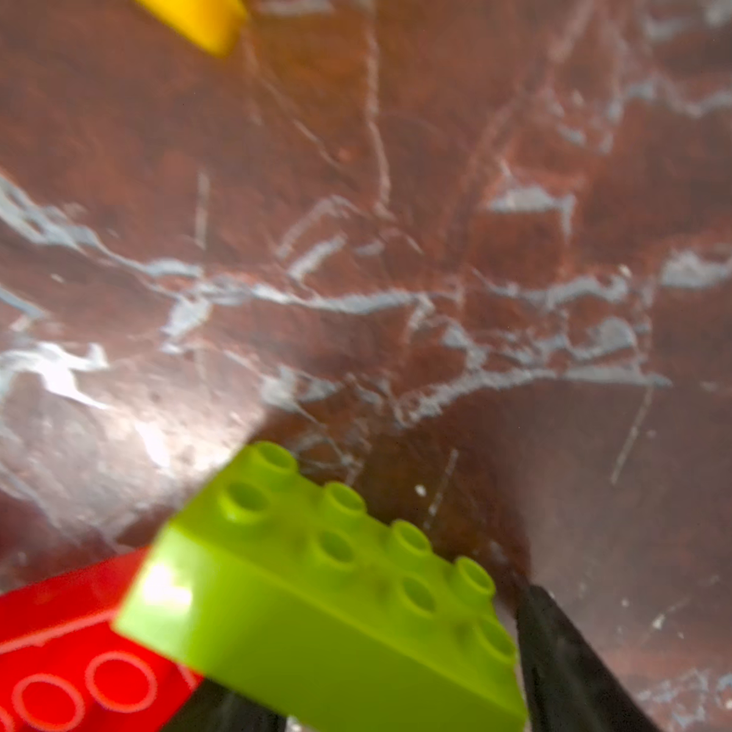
Can you see if the red lego seen at (25,664) is left of the fingertips? Reply YES or NO. -> YES
